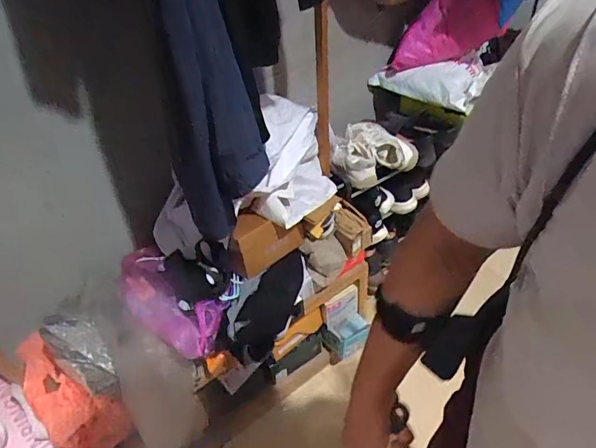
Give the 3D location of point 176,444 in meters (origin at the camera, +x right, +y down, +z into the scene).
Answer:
(-0.357, 0.647, 1.261)

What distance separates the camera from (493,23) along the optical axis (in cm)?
147.3

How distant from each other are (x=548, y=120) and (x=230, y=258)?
0.887 meters

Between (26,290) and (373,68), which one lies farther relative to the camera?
(373,68)

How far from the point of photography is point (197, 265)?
1.022 meters

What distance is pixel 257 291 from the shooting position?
1027 millimetres

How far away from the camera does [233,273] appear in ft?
3.480

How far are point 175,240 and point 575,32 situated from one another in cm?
96.0

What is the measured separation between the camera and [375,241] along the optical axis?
1.328m

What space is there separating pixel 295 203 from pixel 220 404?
671 millimetres

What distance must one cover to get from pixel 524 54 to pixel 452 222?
16.2 cm

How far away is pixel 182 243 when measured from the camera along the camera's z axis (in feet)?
3.464

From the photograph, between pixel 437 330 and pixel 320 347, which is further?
pixel 320 347

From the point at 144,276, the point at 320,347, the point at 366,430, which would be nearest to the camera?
the point at 366,430

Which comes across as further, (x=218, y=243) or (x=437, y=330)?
(x=218, y=243)

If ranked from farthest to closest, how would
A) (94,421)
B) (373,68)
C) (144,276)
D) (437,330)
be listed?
1. (373,68)
2. (144,276)
3. (94,421)
4. (437,330)

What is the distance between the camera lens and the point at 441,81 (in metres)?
1.405

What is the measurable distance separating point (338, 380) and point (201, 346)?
676 mm

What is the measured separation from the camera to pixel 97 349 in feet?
2.926

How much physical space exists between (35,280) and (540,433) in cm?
126.9

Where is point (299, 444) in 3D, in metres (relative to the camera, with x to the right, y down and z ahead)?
(0.004, 0.725, 1.411)

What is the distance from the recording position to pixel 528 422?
29.4 cm

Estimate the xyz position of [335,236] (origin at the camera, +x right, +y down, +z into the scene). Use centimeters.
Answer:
(10.4, 3.4, 118.6)
